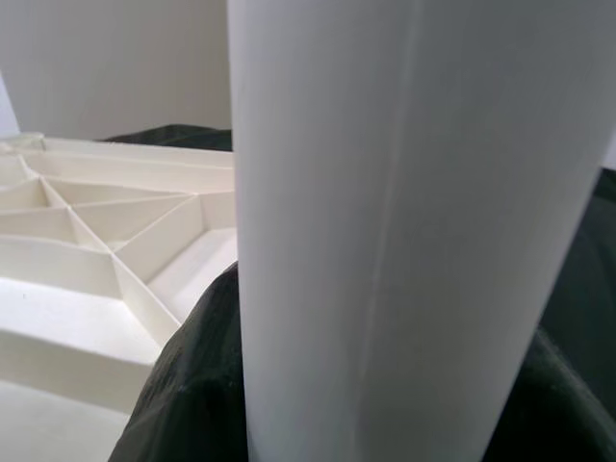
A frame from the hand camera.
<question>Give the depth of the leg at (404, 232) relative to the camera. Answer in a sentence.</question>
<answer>The leg at (404, 232) has a depth from the camera of 48 millimetres.</answer>
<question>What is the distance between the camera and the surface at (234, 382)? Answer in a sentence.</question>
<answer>The image puts the surface at (234, 382) at a depth of 57 millimetres.</answer>
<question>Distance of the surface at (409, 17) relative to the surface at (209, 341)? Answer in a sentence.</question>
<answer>The real-world distance between the surface at (209, 341) and the surface at (409, 17) is approximately 51 millimetres.</answer>
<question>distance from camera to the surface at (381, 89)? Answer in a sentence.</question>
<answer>The distance from the camera to the surface at (381, 89) is 43 millimetres.</answer>
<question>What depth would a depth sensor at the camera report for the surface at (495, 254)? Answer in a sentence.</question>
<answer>From where the picture was taken, the surface at (495, 254) is about 51 millimetres away.</answer>
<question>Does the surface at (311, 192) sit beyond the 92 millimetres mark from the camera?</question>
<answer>no</answer>
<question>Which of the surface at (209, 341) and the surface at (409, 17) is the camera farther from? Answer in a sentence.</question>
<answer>Depth comparison of the surface at (209, 341) and the surface at (409, 17): the farther is the surface at (209, 341).</answer>
